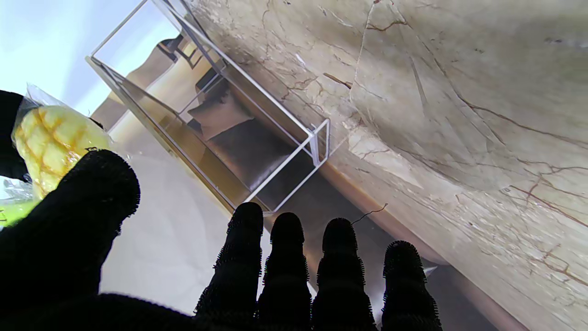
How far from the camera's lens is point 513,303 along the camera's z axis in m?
0.332

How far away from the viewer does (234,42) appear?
39.1 centimetres

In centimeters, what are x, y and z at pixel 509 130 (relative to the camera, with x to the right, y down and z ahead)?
(10.5, -2.1, 11.8)

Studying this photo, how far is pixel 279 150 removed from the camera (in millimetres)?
694

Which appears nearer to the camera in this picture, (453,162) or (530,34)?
(530,34)

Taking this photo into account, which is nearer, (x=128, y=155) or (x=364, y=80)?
(x=364, y=80)

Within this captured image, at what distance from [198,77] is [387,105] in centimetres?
94.6

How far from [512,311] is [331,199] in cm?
33.6

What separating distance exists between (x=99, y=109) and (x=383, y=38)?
1.192 meters

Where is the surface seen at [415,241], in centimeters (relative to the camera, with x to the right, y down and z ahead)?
(24.3, 12.8, 47.6)

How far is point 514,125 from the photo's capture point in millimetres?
113

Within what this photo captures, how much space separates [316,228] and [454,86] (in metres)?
0.445

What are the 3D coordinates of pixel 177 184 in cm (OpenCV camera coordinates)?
(-31.4, 3.0, 71.5)

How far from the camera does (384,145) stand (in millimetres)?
240

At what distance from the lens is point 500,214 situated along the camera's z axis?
0.184m

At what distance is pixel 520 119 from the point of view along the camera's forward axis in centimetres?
10.9

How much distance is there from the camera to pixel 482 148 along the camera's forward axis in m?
0.141

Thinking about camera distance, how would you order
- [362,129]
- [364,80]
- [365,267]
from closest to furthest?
[364,80], [362,129], [365,267]

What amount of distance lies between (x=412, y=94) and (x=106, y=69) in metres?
0.477

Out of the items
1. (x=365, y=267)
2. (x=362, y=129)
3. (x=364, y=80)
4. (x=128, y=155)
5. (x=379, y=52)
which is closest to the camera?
(x=379, y=52)

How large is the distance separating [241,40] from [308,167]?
0.316 m

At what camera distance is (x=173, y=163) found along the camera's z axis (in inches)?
29.70

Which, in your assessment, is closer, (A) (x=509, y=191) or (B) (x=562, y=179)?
(B) (x=562, y=179)
